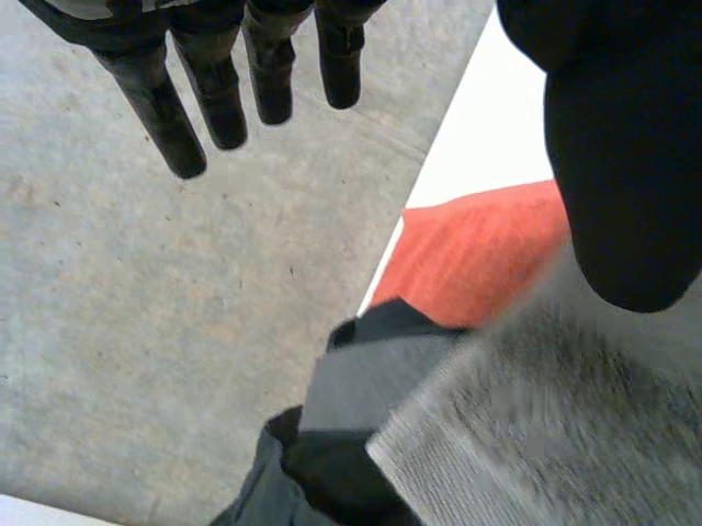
> camera distance: the spot at 85,469 less than the spot at 436,329? Return a boolean.
false
> Report the depth value at the spot at 9,320. Use mm. No need to be exact. Use a full sentence.
The camera is separated from the spot at 9,320 by 480 mm.
> From where the camera sits, does the spot at 512,78 lie nearer than the spot at 505,231? Return a boolean.
false
> What depth does the camera see the spot at 85,93 at? Use mm. No need to be exact. Use a full sentence.
The depth of the spot at 85,93 is 482 mm.
